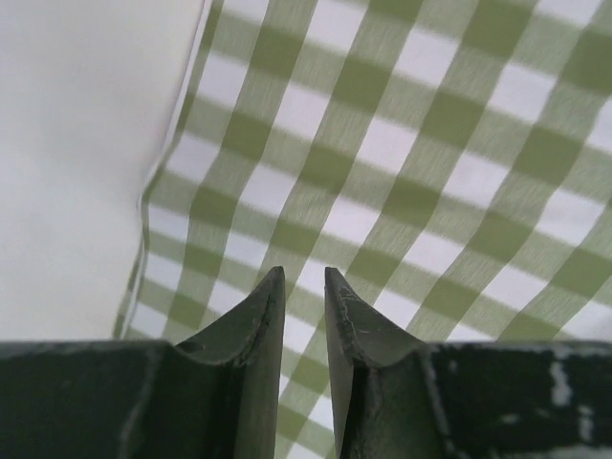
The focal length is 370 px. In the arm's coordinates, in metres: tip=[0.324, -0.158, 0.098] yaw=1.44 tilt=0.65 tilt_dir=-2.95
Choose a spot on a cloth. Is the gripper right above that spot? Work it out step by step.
Cloth: pixel (413, 145)
Where the gripper would land: (336, 228)
Offset right in the picture: about 0.042 m
Offset up in the picture: about 0.048 m
Picture right, in the arm's axes = (cos(yaw), sin(yaw)) = (cos(1.44), sin(1.44)) = (0.130, 0.991)
Picture up, in the arm's axes = (-sin(yaw), cos(yaw)) = (-0.991, 0.130)
Move = offset right * picture right + offset up * picture up = 0.042 * (0.130, 0.991) + 0.048 * (-0.991, 0.130) = (-0.042, 0.048) m
Target = tip + move = (0.324, -0.158) + (-0.042, 0.048) = (0.282, -0.110) m
Length of the move = sqrt((-0.042)^2 + 0.048^2) = 0.064 m
Lined up (within 0.02 m)? 0.064 >= 0.02, so no
